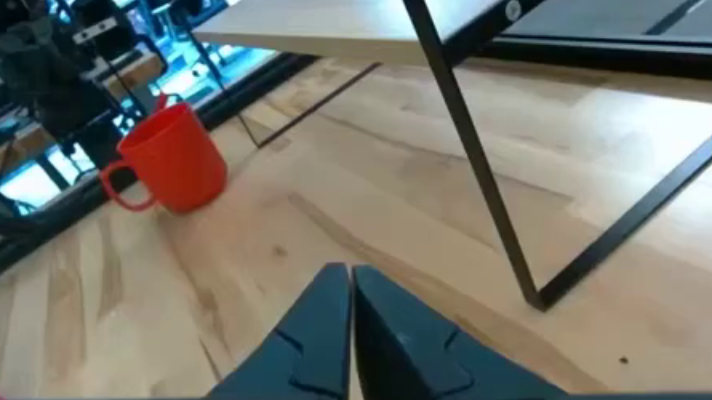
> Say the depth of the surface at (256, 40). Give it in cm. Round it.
35cm
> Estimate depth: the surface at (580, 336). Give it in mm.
246mm
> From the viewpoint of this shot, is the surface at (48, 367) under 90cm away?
yes
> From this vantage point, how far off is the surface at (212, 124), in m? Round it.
0.72m
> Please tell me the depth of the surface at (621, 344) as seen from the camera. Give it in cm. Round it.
24cm
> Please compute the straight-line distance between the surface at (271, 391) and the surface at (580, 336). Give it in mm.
223mm
